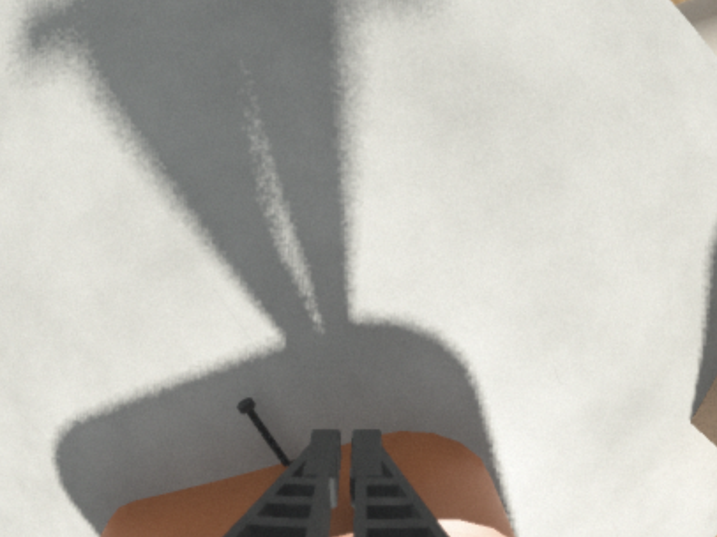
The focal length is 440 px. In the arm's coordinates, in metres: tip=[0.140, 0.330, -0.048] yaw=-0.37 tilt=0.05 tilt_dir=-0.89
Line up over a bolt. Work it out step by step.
Bolt: pixel (262, 428)
Spot straight below the gripper: (346, 406)
Error right in the picture ≈ -0.027 m
Error up in the picture ≈ -0.005 m
Picture right, in the arm's axes = (cos(yaw), sin(yaw)) = (cos(-0.37), sin(-0.37)) = (0.932, -0.362)
Picture up, in the arm's axes = (-sin(yaw), cos(yaw)) = (0.362, 0.932)
Move = error right × picture right + error up × picture up = -0.027 × (0.932, -0.362) + (-0.005) × (0.362, 0.932) = (-0.027, 0.005) m
New position = tip + move = (0.140, 0.330) + (-0.027, 0.005) = (0.113, 0.335) m
Distance to move = √((-0.027)² + 0.005²) = 0.027 m
Lined up before the move (within 0.02 m)? 0.027 ≥ 0.02, so no
